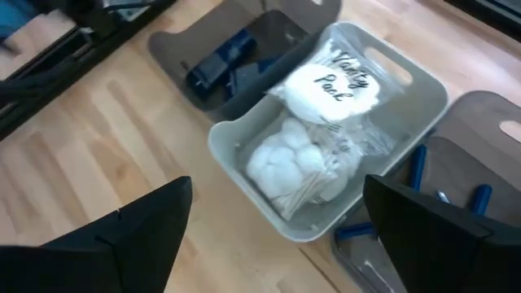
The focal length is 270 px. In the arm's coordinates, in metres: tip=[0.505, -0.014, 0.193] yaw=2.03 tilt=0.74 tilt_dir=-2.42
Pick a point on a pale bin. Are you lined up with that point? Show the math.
Pale bin: pixel (243, 186)
Spot straight below the gripper: (309, 222)
Gap right in the image ≈ -0.053 m
Gap up in the image ≈ 0.027 m
Image right, in the arm's axes = (cos(yaw), sin(yaw)) = (cos(2.03), sin(2.03)) = (-0.443, 0.896)
Image up, in the arm's axes = (-sin(yaw), cos(yaw)) = (-0.896, -0.443)
Move = gap right × image right + gap up × image up = -0.053 × (-0.443, 0.896) + 0.027 × (-0.896, -0.443) = (-0.001, -0.059) m
Target = tip + move = (0.505, -0.014) + (-0.001, -0.059) = (0.504, -0.073) m
Distance to move = √((-0.001)² + (-0.059)²) = 0.059 m
Lined up (within 0.02 m)? 0.059 ≥ 0.02, so no
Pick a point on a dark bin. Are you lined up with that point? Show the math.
Dark bin: pixel (480, 114)
Spot straight below the gripper: (309, 222)
Gap right in the image ≈ 0.162 m
Gap up in the image ≈ 0.091 m
Image right, in the arm's axes = (cos(yaw), sin(yaw)) = (cos(2.03), sin(2.03)) = (-0.443, 0.896)
Image up, in the arm's axes = (-sin(yaw), cos(yaw)) = (-0.896, -0.443)
Move = gap right × image right + gap up × image up = 0.162 × (-0.443, 0.896) + 0.091 × (-0.896, -0.443) = (-0.153, 0.105) m
Target = tip + move = (0.505, -0.014) + (-0.153, 0.105) = (0.352, 0.091) m
Distance to move = √((-0.153)² + 0.105²) = 0.186 m
Lined up (within 0.02 m)? 0.186 ≥ 0.02, so no
